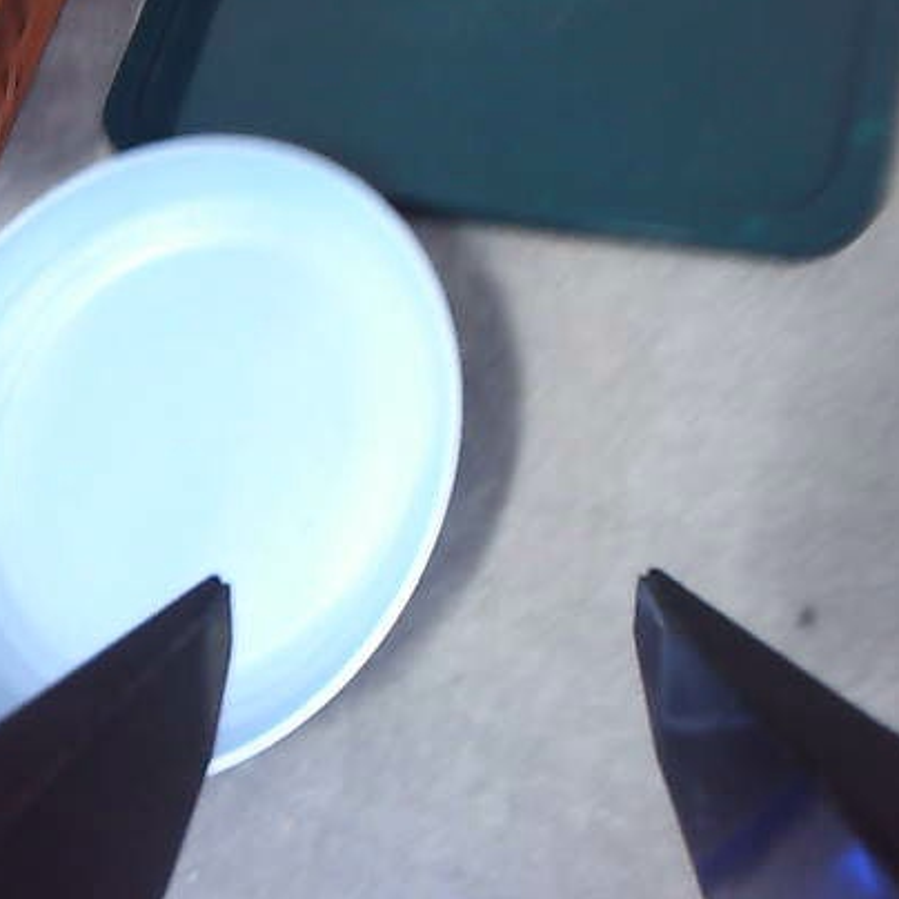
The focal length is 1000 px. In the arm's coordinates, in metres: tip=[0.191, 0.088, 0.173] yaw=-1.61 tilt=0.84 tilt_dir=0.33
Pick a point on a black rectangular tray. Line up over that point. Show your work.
Black rectangular tray: pixel (548, 34)
Where the gripper would land: (655, 701)
Error right in the image ≈ -0.016 m
Error up in the image ≈ 0.204 m
Image right, in the arm's axes = (cos(yaw), sin(yaw)) = (cos(-1.61), sin(-1.61)) = (-0.039, -0.999)
Image up, in the arm's axes = (-sin(yaw), cos(yaw)) = (0.999, -0.039)
Move = error right × image right + error up × image up = -0.016 × (-0.039, -0.999) + 0.204 × (0.999, -0.039) = (0.204, 0.008) m
Goal = tip + move = (0.191, 0.088) + (0.204, 0.008) = (0.395, 0.096) m
Distance to move = √(0.204² + 0.008²) = 0.204 m
Lined up before the move (within 0.02 m)? 0.204 ≥ 0.02, so no
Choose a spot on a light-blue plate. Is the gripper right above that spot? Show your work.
Light-blue plate: pixel (150, 435)
Where the gripper would land: (655, 701)
Error right in the image ≈ -0.154 m
Error up in the image ≈ 0.084 m
Image right, in the arm's axes = (cos(yaw), sin(yaw)) = (cos(-1.61), sin(-1.61)) = (-0.039, -0.999)
Image up, in the arm's axes = (-sin(yaw), cos(yaw)) = (0.999, -0.039)
Move = error right × image right + error up × image up = -0.154 × (-0.039, -0.999) + 0.084 × (0.999, -0.039) = (0.090, 0.151) m
Goal = tip + move = (0.191, 0.088) + (0.090, 0.151) = (0.281, 0.239) m
Distance to move = √(0.090² + 0.151²) = 0.176 m
Lined up (within 0.02 m)? 0.176 ≥ 0.02, so no
